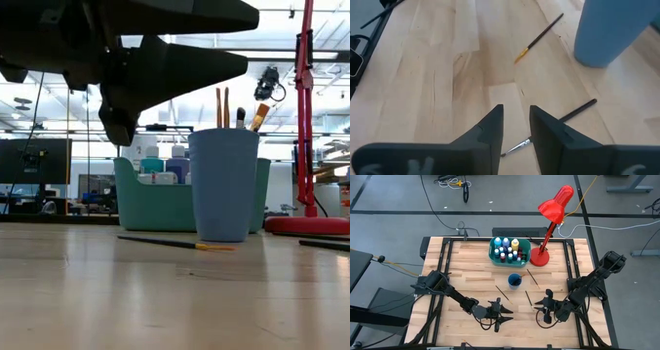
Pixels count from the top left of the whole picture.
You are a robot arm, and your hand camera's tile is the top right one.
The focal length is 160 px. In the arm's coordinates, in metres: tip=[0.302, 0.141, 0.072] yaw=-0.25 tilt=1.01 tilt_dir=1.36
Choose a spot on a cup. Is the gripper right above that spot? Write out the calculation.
Cup: pixel (611, 29)
Spot straight below the gripper: (518, 150)
Error right in the picture ≈ 0.111 m
Error up in the picture ≈ 0.107 m
Picture right, in the arm's axes = (cos(yaw), sin(yaw)) = (cos(-0.25), sin(-0.25)) = (0.969, -0.247)
Picture up, in the arm's axes = (-sin(yaw), cos(yaw)) = (0.247, 0.969)
Move = error right × picture right + error up × picture up = 0.111 × (0.969, -0.247) + 0.107 × (0.247, 0.969) = (0.134, 0.076) m
Goal = tip + move = (0.302, 0.141) + (0.134, 0.076) = (0.436, 0.217) m
Length of the move = √(0.134² + 0.076²) = 0.154 m
Lined up (within 0.02 m)? 0.154 ≥ 0.02, so no
